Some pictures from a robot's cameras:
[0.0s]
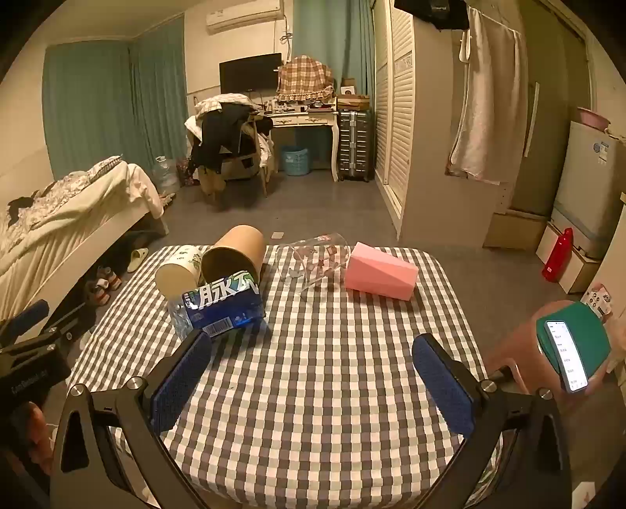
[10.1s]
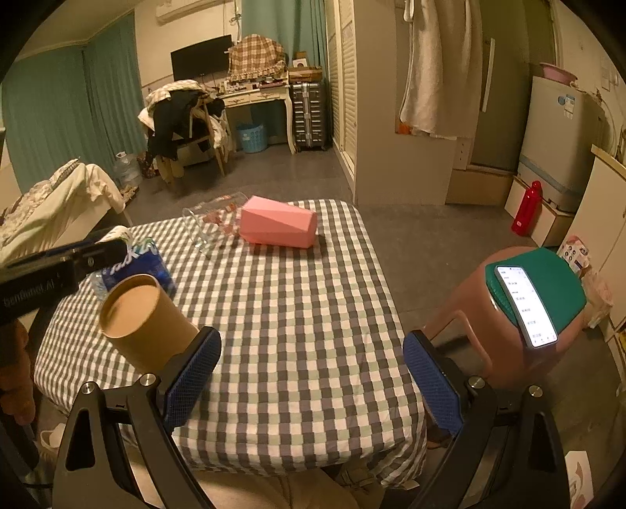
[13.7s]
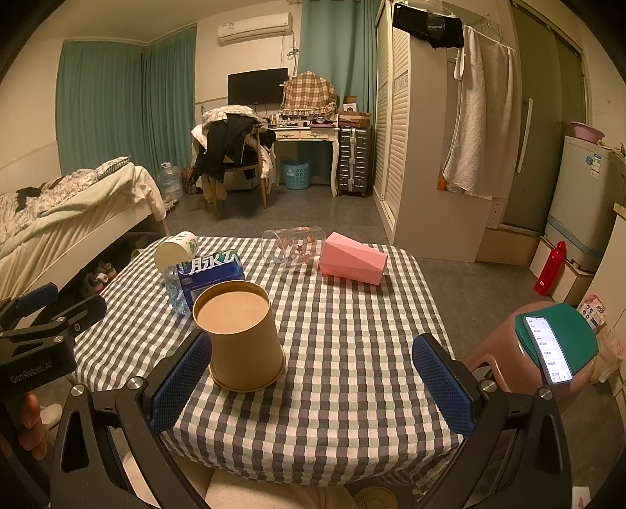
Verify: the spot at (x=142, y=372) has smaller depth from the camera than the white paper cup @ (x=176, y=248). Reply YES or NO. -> YES
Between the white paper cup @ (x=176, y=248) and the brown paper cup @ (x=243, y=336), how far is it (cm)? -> 25.2cm
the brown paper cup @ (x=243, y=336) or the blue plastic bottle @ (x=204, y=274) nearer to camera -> the brown paper cup
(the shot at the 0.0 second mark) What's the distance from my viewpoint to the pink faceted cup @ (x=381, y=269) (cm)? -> 31.3cm
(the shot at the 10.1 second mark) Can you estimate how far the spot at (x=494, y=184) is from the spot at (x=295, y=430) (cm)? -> 182.8cm
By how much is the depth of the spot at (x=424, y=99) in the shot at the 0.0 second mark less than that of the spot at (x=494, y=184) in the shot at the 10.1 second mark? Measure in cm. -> 39.4cm
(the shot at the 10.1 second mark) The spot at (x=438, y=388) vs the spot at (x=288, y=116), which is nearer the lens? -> the spot at (x=438, y=388)
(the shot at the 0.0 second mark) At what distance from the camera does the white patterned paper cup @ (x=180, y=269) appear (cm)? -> 30.9cm
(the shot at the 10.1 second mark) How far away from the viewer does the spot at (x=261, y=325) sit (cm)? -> 25.0cm
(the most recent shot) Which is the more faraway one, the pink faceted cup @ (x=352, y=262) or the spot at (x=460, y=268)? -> the spot at (x=460, y=268)
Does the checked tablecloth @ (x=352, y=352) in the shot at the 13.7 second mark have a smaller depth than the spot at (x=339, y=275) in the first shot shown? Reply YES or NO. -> YES
